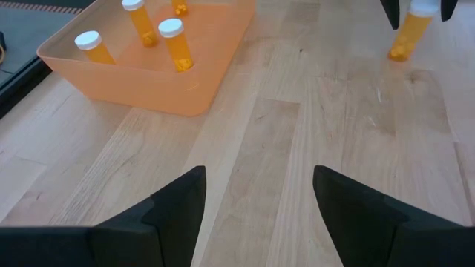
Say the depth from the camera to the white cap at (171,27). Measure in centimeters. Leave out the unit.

25.5

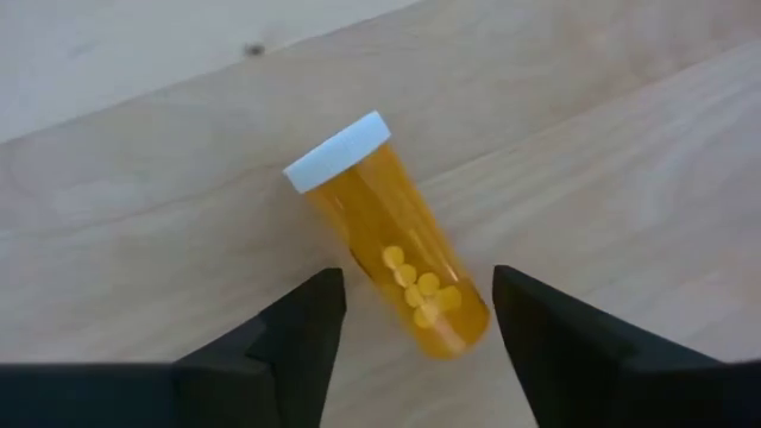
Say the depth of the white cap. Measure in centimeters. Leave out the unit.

8.2

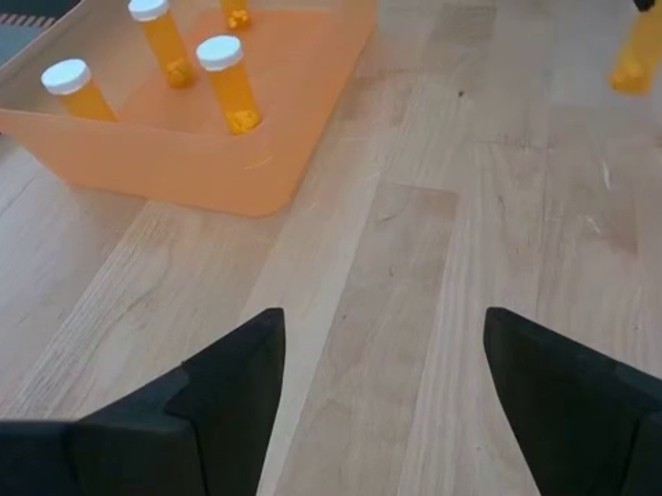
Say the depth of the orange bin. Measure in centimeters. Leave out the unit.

22.8

